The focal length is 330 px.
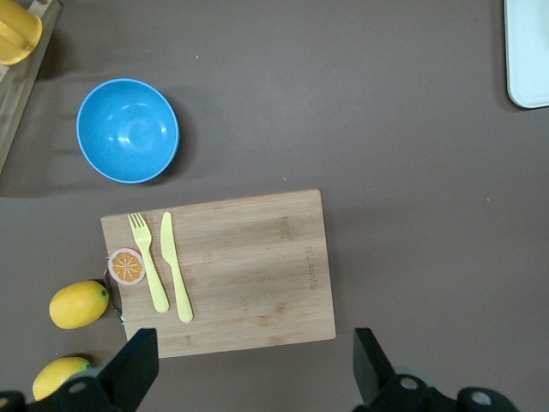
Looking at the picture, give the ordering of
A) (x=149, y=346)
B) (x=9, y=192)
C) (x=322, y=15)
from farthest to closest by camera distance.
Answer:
(x=9, y=192)
(x=322, y=15)
(x=149, y=346)

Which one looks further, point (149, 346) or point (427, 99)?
point (427, 99)

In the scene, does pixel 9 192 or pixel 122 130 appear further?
pixel 9 192

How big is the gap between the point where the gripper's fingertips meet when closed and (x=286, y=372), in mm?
434

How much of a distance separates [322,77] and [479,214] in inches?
12.32

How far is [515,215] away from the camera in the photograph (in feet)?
1.644

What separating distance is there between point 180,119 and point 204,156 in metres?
0.063

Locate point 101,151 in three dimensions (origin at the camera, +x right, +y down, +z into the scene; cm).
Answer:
(-24.3, -8.1, 45.8)

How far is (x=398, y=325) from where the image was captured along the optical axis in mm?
530

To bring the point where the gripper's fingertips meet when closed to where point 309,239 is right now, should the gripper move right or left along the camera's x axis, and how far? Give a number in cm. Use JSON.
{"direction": "right", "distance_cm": 5.8}

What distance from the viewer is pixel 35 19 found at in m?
0.416

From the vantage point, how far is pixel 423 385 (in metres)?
0.102

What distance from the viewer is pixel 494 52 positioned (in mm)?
466

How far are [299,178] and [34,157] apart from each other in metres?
0.399

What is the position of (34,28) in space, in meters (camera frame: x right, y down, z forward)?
(-0.301, -0.224, 0.410)

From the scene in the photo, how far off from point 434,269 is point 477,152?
0.188m

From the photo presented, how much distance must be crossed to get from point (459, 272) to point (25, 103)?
700 mm

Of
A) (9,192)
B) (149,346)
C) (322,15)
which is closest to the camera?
(149,346)

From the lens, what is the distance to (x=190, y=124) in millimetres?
486

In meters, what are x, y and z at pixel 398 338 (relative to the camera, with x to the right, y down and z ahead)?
(0.196, 0.208, 0.534)

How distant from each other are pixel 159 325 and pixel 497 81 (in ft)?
2.043

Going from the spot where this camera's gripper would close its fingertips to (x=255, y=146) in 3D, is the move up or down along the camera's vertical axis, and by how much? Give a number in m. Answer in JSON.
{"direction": "up", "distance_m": 0.156}

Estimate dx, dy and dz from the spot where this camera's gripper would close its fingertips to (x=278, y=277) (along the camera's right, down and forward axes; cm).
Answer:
(1.2, 4.1, 34.3)

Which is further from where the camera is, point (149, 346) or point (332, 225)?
point (332, 225)

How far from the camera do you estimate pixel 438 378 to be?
0.544 meters

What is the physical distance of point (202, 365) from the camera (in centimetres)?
54.5

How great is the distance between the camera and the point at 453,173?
0.493 meters
